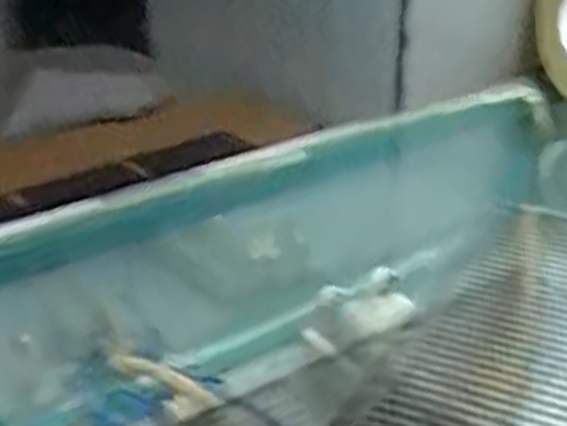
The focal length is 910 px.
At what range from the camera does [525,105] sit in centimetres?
82.5

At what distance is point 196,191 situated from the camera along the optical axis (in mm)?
653

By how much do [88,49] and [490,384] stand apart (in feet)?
2.96

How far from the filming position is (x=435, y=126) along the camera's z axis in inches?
30.74

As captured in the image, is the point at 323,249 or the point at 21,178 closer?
the point at 323,249

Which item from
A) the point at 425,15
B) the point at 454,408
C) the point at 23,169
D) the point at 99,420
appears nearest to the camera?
the point at 454,408

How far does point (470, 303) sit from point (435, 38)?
0.75 metres

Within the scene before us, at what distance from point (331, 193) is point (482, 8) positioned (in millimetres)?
508

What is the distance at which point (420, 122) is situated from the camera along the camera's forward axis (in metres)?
0.77

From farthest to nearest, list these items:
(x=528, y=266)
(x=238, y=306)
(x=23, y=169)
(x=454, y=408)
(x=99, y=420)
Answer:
(x=23, y=169) → (x=238, y=306) → (x=99, y=420) → (x=528, y=266) → (x=454, y=408)

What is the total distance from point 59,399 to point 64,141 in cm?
69.1

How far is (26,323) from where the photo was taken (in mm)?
642

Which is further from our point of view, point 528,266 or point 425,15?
point 425,15

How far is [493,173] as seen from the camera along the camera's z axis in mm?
855

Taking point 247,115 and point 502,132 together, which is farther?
point 247,115

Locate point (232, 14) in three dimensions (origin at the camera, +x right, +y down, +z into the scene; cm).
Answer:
(-6.3, -25.1, 117.0)

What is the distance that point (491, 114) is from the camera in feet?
2.67

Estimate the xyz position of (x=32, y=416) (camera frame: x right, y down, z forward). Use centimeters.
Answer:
(-18.0, 14.7, 67.9)

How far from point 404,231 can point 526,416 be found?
1.444 feet

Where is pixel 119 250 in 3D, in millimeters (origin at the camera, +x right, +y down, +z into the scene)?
(-112, 26, 638)

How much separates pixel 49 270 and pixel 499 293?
29.1 cm

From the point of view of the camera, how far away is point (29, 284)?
0.60 meters

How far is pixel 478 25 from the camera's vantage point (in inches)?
45.68
